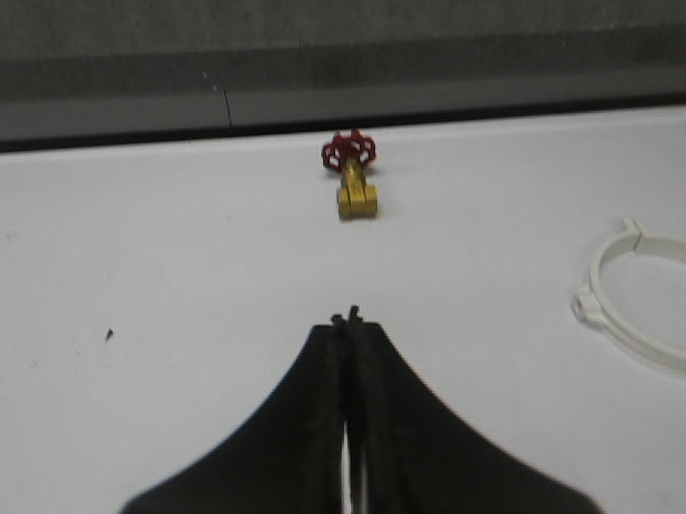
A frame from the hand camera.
Prompt: Camera-to-spot at (504,320) range? Reply in plain English.
Response: Looks like 407 mm.

Prompt: How far back from the lens is the spot at (315,93)? Reply in plain English.
Response: I'd estimate 545 mm.

Prompt: Is the spot at (200,157) set back farther from the camera than the spot at (87,481)?
Response: yes

Prompt: Can you tell me whether the spot at (98,67) or the spot at (239,305) is closer to the camera? Reply in plain English.
Response: Should be the spot at (239,305).

Prompt: I'd like the distance from the camera to the spot at (177,258). Reply in plain English.
Response: 454 mm or so.

Prompt: Based on this photo, what's the distance between the spot at (200,157) and the spot at (98,67)? Reply in plain English.
Response: About 120 mm.

